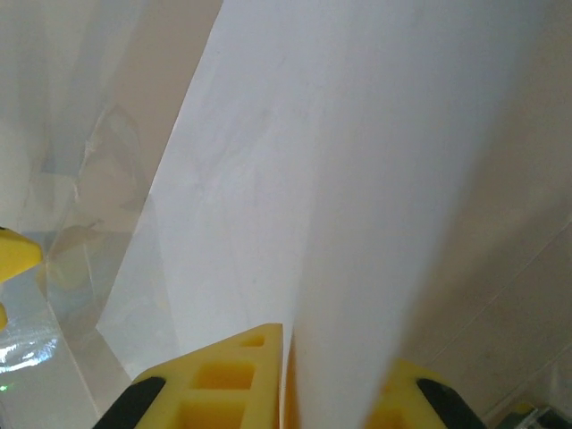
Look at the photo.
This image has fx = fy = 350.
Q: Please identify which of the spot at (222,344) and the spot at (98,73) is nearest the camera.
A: spot at (222,344)
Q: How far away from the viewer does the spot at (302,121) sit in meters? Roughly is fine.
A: 0.14
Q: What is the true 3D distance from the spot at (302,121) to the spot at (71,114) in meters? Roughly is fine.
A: 0.21
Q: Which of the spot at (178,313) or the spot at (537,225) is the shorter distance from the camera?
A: spot at (537,225)
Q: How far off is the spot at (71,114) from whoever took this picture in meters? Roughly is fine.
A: 0.26
